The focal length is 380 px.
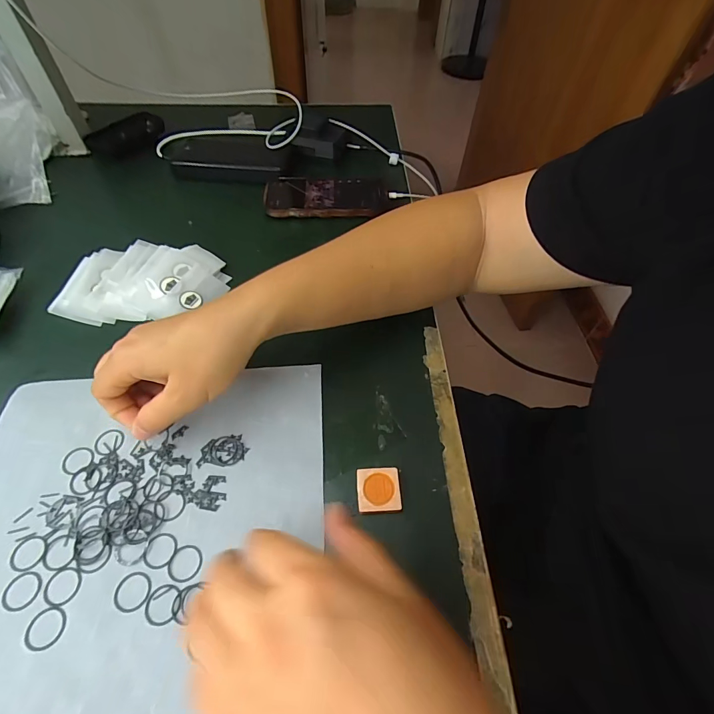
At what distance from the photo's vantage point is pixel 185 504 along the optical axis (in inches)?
10.20

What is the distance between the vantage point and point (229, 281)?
389 millimetres

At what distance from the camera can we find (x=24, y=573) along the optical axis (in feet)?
0.77

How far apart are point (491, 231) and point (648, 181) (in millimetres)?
98

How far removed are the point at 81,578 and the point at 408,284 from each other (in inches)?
11.65

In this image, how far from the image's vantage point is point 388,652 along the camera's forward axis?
0.13 m

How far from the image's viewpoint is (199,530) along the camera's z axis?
0.818ft

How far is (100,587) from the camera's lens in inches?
9.05

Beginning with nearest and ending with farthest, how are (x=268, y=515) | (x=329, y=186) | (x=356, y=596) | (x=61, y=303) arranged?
(x=356, y=596) → (x=268, y=515) → (x=61, y=303) → (x=329, y=186)

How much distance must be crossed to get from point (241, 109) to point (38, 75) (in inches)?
10.35

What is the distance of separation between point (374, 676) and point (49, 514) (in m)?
0.25

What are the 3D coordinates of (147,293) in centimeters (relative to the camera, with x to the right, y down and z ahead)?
(-19.6, -5.9, 35.1)

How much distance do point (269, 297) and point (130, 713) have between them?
23.9cm

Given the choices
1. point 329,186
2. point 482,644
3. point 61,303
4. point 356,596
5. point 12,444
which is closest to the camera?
point 356,596

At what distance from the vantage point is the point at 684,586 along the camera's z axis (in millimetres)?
189

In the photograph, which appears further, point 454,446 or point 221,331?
point 454,446

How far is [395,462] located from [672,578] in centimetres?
16.4

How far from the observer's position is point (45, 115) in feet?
1.67

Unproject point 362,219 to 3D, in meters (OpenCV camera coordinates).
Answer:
(0.007, -0.169, 0.461)

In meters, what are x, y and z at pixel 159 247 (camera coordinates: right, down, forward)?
(-0.206, -0.114, 0.394)

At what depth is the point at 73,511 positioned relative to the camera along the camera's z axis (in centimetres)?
25.5

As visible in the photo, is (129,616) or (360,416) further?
(360,416)

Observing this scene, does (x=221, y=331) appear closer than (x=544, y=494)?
Yes
